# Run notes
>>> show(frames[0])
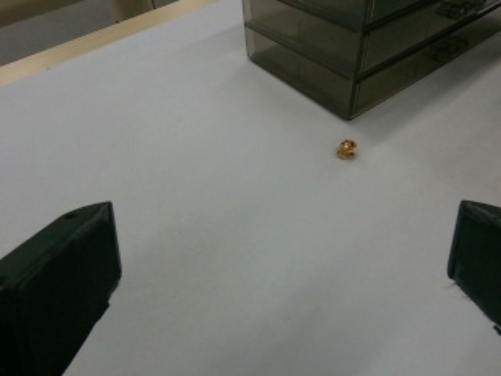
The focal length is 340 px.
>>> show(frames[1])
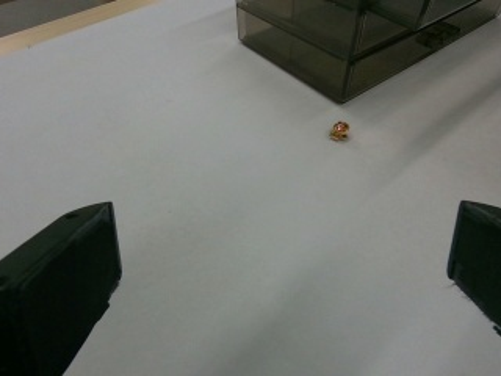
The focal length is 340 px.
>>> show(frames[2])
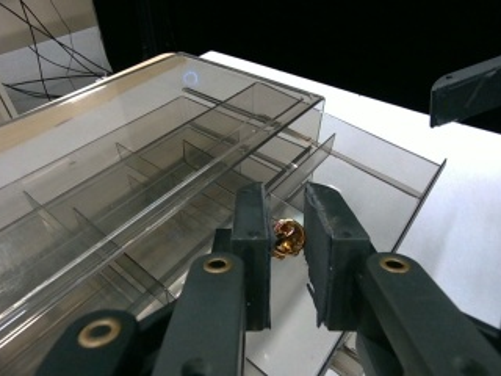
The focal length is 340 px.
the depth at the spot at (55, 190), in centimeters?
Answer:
23.0 centimeters.
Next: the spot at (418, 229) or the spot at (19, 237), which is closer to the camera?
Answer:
The spot at (19, 237).
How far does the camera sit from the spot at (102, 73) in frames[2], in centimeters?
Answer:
181.8 centimeters.
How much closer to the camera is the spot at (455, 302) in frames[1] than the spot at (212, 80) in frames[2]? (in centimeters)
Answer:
10.9 centimeters.
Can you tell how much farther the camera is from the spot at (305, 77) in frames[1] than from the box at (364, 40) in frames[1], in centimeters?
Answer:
4.8 centimeters.
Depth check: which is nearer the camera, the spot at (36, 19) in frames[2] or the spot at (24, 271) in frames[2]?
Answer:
The spot at (24, 271) in frames[2].
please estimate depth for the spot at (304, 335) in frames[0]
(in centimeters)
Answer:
16.3 centimeters.
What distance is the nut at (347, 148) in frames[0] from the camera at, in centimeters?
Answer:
23.6 centimeters.
